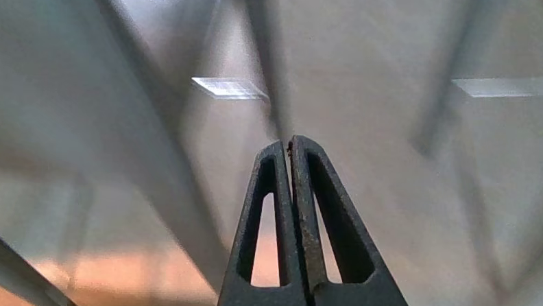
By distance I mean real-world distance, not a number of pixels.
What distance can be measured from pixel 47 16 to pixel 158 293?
2.343ft

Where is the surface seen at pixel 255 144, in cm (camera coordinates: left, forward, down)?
(3.8, 101.1, -1.7)

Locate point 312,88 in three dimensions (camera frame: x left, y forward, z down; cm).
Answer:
(-10.0, 107.8, -15.2)

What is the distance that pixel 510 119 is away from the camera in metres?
0.971

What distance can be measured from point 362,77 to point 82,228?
730 millimetres

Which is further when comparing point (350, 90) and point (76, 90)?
point (350, 90)

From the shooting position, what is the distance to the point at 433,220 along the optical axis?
0.852 meters

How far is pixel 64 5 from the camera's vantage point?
19.3 centimetres

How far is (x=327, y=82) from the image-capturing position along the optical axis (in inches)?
42.71

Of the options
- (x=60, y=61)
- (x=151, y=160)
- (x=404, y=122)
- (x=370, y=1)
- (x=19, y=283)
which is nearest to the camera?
(x=60, y=61)

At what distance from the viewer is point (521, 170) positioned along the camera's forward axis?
89.7cm

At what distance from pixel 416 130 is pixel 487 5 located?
1.261ft

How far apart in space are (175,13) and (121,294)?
629 mm

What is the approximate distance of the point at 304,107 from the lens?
3.437 feet

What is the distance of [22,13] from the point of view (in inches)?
7.68

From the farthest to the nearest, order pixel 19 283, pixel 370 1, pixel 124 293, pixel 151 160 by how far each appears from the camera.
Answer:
pixel 370 1, pixel 124 293, pixel 19 283, pixel 151 160

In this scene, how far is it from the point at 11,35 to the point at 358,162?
0.805 metres

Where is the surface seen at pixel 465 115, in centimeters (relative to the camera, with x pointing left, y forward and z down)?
(-42.8, 98.9, -8.1)

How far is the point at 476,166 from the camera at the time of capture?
2.992 ft

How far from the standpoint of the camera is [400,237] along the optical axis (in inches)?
33.07

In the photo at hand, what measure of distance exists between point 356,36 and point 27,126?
1.011 m

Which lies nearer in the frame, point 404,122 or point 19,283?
point 19,283

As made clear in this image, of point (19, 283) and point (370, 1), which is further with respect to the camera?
point (370, 1)
